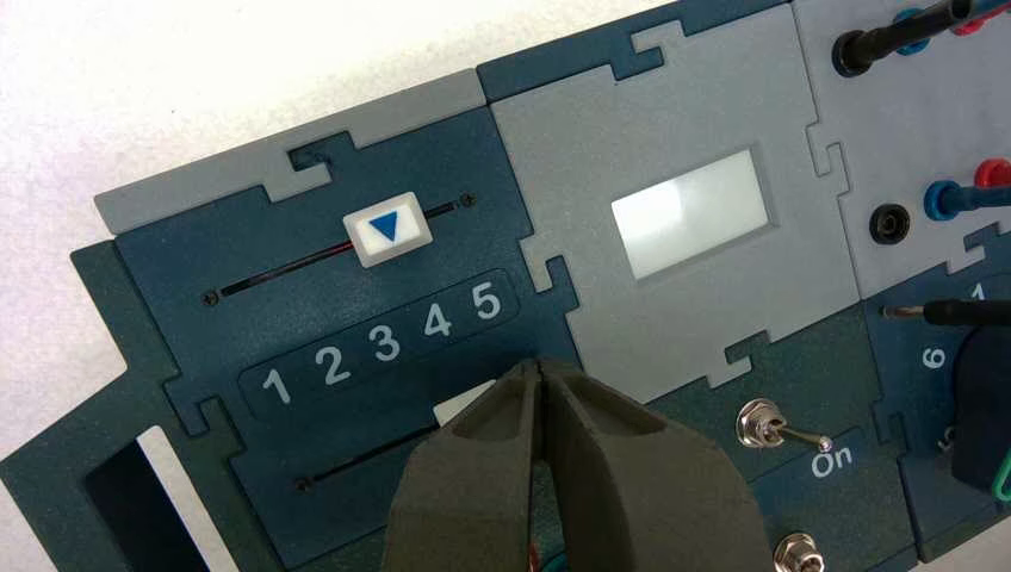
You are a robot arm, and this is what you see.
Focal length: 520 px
For the small display, the width is 2.5 centimeters.
Relative to the camera, the small display sits at a depth of 15.7 centimeters.
